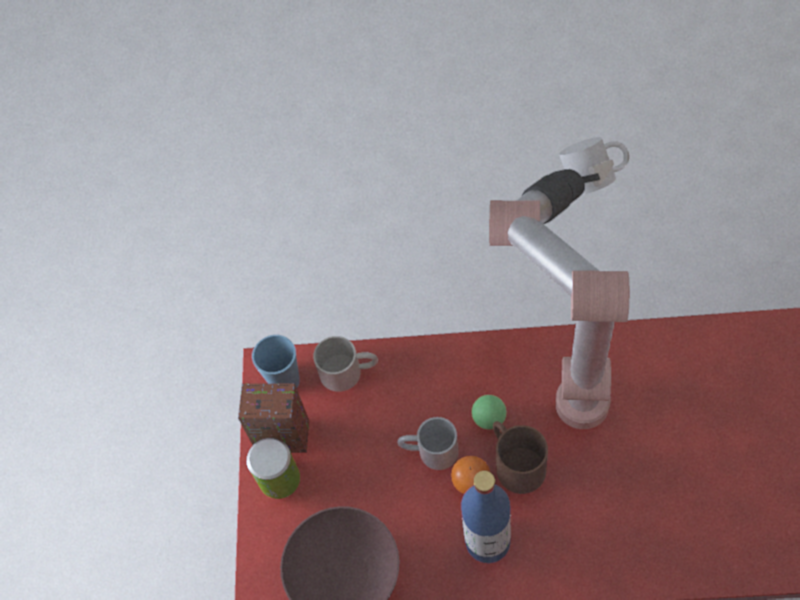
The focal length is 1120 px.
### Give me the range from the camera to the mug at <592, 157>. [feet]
~6.3 ft

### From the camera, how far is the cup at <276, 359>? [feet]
~6.8 ft

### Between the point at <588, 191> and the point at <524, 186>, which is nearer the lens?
the point at <588, 191>

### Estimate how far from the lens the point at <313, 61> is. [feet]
~11.6 ft

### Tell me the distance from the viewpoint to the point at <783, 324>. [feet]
~6.7 ft

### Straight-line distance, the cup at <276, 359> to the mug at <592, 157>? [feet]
~2.2 ft

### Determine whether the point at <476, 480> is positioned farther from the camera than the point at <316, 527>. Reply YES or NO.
NO

